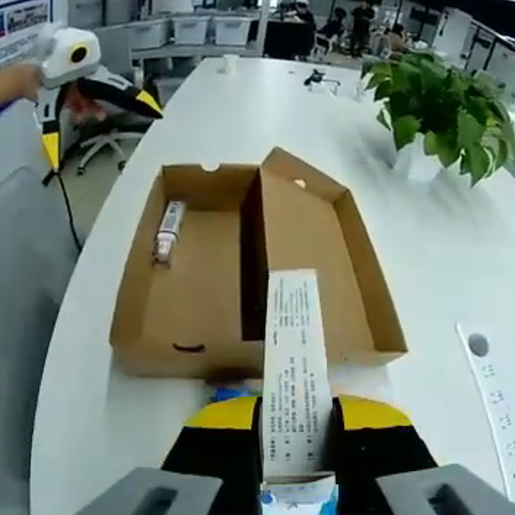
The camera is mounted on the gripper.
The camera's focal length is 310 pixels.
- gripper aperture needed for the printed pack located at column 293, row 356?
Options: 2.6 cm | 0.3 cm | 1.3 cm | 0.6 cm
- 2.6 cm
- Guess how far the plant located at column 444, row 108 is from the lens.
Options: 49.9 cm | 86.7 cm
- 49.9 cm
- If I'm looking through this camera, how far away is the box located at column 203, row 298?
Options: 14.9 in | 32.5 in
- 14.9 in
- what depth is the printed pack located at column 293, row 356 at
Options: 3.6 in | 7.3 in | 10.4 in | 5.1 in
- 5.1 in
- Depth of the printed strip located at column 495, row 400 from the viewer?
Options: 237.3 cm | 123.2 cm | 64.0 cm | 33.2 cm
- 33.2 cm
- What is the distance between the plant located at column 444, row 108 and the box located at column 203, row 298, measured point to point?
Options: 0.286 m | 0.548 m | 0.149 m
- 0.548 m
